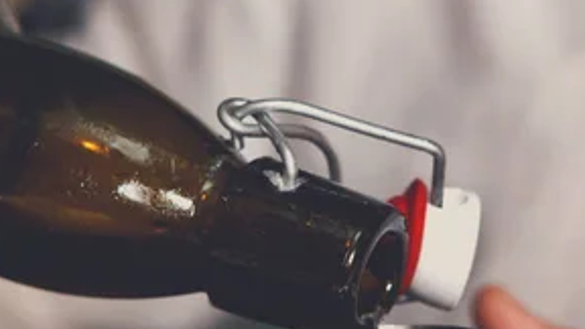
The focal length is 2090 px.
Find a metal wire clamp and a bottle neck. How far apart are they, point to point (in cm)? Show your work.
Metal wire clamp: pixel (283, 135), depth: about 44.5 cm
Bottle neck: pixel (305, 254), depth: about 44.4 cm
Gap across the image: about 2.6 cm
Depth gap = 44.5 - 44.4 = 0.1 cm
Total distance = sqrt(gap across the image^2 + depth gap^2) = sqrt(2.6^2 + 0.1^2) = 2.6 cm
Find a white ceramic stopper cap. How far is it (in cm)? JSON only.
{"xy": [447, 250], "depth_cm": 45.6}
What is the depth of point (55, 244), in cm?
47.5
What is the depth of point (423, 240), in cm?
45.6
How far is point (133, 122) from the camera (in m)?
0.473
